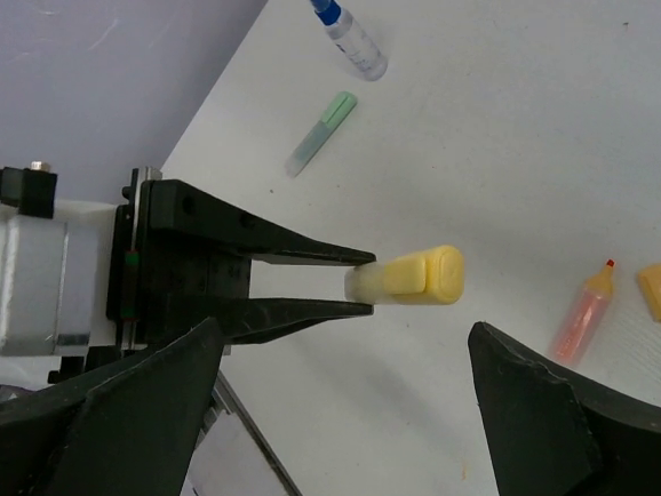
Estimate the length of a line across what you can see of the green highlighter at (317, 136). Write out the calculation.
Physical size ≈ 12.3 cm
Endpoints: (288, 174), (351, 94)
Size in the image = √((351 - 288)² + (174 - 94)²) = 102 px
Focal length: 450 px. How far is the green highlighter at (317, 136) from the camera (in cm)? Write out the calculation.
Depth = focal length × physical size / size in the image = 450 × 12.3 / 102 = 54.3 cm
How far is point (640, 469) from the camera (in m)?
0.06
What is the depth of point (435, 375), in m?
0.41
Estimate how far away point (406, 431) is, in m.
0.41
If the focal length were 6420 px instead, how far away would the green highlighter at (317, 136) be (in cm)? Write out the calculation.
Depth = focal length × physical size / size in the image = 6420 × 12.3 / 102 = 774.2 cm
